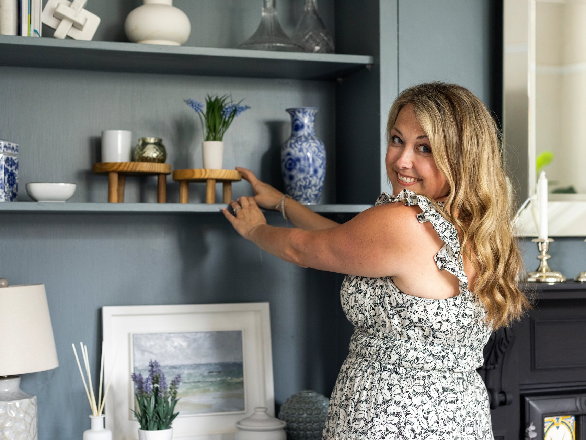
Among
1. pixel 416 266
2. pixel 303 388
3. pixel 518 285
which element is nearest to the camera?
pixel 416 266

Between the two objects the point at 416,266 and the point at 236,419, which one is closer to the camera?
the point at 416,266

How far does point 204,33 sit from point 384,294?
3.69 feet

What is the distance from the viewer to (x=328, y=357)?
2162mm

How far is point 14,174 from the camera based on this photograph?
1752mm

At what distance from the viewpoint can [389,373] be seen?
140 cm

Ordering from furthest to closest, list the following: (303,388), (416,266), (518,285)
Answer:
(303,388)
(518,285)
(416,266)

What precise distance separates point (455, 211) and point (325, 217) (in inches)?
27.7

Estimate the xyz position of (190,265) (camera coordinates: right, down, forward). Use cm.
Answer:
(-33, 15, 206)

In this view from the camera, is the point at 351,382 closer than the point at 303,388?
Yes

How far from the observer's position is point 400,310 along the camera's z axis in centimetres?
136

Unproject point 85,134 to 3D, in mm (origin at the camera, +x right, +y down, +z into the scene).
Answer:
(-641, -264, 1974)

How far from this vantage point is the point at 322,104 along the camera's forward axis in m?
2.17

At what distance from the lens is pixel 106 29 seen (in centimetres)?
198

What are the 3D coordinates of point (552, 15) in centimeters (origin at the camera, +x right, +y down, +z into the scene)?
(83, -65, 201)

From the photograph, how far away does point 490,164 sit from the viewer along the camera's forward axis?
137cm

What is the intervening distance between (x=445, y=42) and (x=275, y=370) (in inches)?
46.4

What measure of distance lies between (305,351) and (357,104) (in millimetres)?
838

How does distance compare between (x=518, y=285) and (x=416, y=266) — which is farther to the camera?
(x=518, y=285)

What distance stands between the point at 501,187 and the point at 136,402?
4.09ft

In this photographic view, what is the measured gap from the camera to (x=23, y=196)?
1936 mm

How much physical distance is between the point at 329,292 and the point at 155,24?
1021 millimetres

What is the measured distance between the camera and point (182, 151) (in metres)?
2.05
